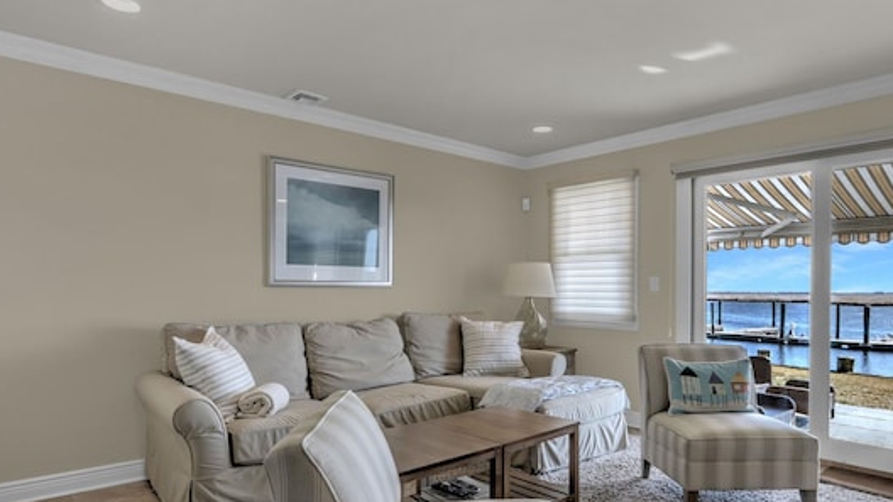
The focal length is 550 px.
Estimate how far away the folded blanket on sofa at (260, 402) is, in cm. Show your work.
Edge pixels: (236, 409), (289, 391)
True size ≈ 28.0 cm
Size in the image = sqrt((289 - 236)^2 + (409 - 391)^2) = 56 px
Depth = focal length * true size / size in the image = 550 * 28.0 / 56 = 275.0 cm
